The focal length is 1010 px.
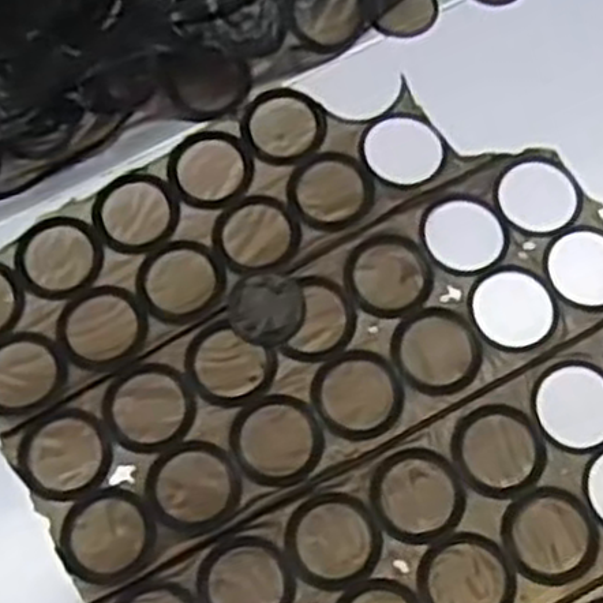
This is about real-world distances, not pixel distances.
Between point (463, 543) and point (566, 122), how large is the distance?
16.8cm

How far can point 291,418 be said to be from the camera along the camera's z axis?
35.4 cm

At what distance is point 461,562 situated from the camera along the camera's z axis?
335 millimetres

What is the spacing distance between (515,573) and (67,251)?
199 millimetres

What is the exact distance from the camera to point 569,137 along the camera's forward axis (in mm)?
391

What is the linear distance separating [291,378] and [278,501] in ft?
0.146

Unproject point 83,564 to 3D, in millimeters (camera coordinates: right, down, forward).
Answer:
(-74, 89, 337)

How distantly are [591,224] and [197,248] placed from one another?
14.8 centimetres

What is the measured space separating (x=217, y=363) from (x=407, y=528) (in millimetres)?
89

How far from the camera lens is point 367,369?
0.361 metres

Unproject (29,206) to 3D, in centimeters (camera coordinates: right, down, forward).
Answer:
(-10.3, -3.6, 38.7)

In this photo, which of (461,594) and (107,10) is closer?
(461,594)

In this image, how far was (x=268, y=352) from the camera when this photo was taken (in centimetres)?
36.3

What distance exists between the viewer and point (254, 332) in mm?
365

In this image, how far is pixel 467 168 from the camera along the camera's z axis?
388mm

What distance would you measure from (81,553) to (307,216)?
14.7 centimetres

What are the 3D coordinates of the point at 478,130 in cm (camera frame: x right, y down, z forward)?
(6.8, -6.6, 39.3)

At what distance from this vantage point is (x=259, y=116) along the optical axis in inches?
15.52

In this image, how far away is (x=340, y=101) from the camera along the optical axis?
39.7 centimetres

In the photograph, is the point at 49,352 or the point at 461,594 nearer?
the point at 461,594

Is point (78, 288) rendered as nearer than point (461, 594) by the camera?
No
